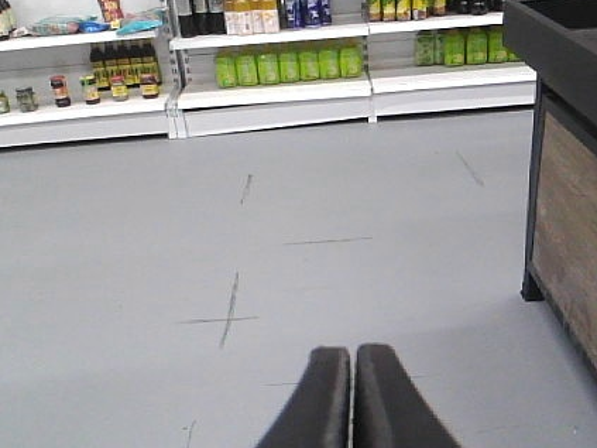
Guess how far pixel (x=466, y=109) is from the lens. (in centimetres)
326.1 centimetres.
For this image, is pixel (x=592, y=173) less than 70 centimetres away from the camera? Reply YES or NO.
NO.
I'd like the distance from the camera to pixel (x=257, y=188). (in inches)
104.1 inches.
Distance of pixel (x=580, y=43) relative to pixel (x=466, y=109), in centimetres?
217.0 centimetres.
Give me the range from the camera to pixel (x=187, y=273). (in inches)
82.8 inches.
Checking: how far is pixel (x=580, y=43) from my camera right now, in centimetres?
113.0 centimetres.
